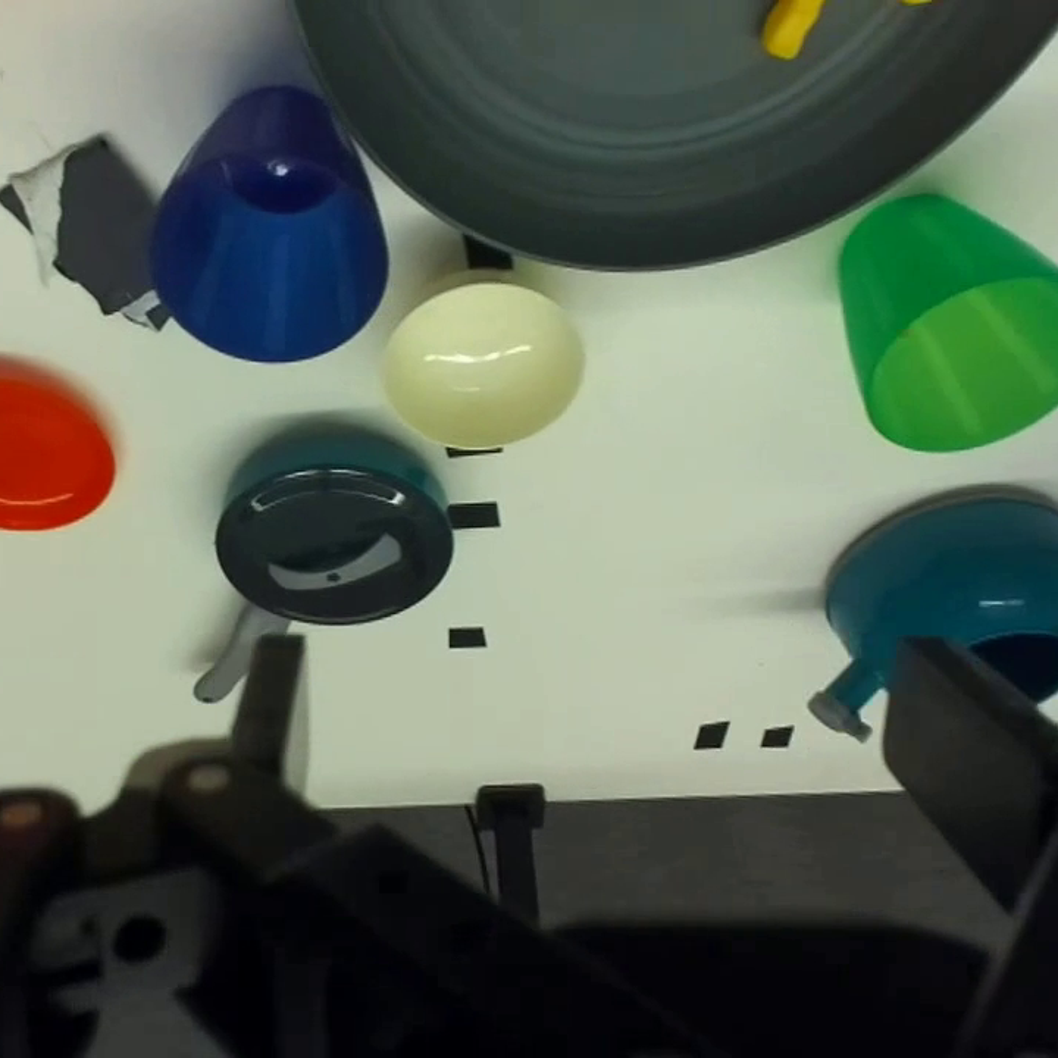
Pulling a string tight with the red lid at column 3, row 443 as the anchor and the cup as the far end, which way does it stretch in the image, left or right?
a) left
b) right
b)
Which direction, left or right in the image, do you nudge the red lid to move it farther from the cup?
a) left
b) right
a)
